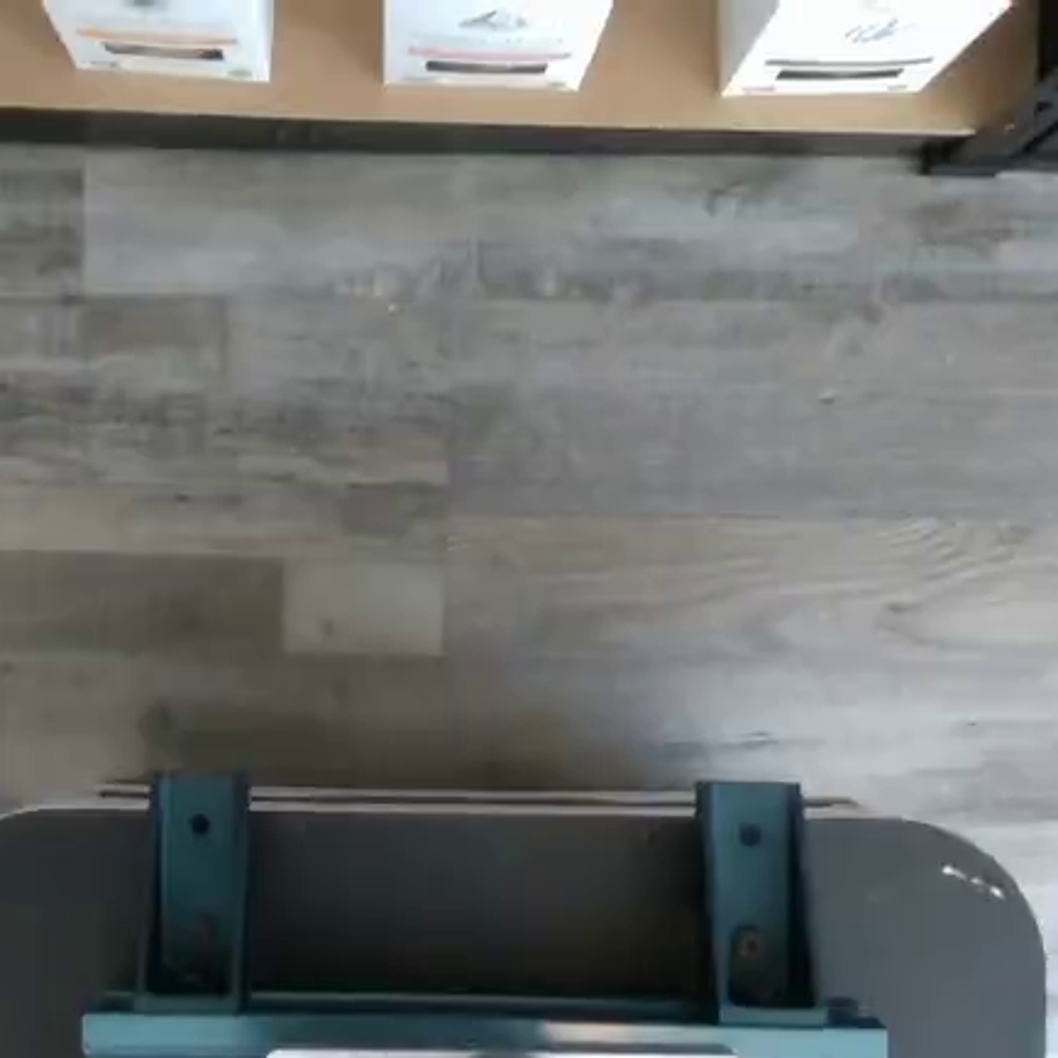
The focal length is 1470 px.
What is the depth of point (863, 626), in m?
0.97
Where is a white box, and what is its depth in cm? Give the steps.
Pixel: (785, 47)
Opposite edges: (722, 47), (966, 47)
Apparent span = 966 - 722 = 244 px
True span ≈ 13.3 cm
Distance = focal length * true span / apparent span = 1470 * 13.3 / 244 = 80.1 cm
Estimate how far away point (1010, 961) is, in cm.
64.1
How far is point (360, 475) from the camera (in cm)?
97.9
